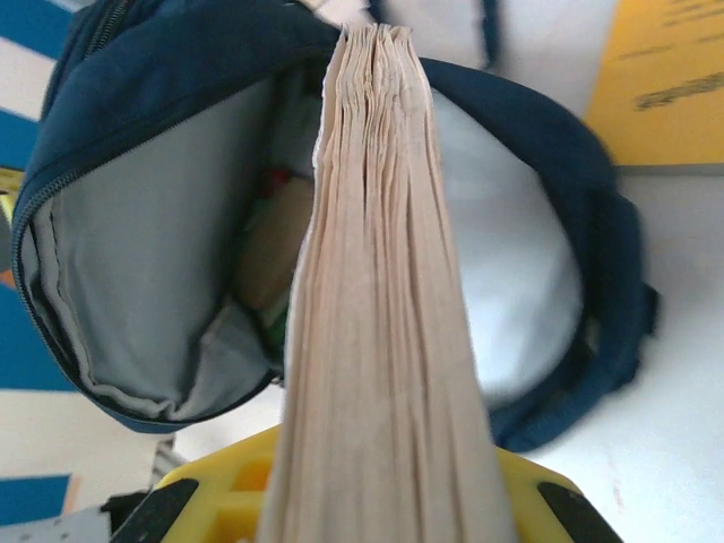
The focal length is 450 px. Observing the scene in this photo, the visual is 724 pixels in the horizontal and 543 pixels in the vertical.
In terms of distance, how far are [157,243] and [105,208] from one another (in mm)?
50

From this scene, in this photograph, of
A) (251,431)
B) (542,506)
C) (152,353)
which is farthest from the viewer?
(251,431)

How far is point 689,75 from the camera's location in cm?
25.1

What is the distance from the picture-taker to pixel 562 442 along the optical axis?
0.274 m

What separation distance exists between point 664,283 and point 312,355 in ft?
0.853

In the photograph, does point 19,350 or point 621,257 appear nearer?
point 621,257

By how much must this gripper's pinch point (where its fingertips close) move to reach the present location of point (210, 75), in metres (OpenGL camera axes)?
(-0.066, 0.118, -0.097)

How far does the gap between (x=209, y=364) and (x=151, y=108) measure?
0.598ft

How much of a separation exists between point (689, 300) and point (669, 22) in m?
0.169

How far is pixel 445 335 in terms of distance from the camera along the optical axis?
6.5 cm

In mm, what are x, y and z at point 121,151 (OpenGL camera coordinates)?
(-93, 47, -172)

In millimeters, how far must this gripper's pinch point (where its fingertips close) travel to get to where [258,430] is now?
495

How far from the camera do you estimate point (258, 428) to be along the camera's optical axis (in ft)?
1.793

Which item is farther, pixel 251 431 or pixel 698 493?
pixel 251 431

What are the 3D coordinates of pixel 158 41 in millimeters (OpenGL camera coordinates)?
(-84, 96, -184)

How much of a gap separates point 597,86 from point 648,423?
21.3 cm

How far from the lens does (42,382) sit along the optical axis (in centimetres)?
67.1

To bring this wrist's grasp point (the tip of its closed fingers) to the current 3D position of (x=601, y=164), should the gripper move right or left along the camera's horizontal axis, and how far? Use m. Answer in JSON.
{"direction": "right", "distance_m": 0.125}

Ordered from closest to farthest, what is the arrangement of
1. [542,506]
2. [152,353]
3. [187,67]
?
[542,506], [187,67], [152,353]

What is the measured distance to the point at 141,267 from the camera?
0.247 meters

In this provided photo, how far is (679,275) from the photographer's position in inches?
9.72

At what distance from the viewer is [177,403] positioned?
260 mm

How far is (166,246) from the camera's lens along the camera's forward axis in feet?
0.884

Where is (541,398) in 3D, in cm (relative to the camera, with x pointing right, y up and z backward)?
(10.5, -7.3, -25.5)

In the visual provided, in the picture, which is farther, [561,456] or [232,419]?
[232,419]

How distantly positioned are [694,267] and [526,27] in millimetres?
241

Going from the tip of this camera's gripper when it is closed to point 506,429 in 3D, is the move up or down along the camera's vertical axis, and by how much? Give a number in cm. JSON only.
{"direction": "down", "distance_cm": 6.1}
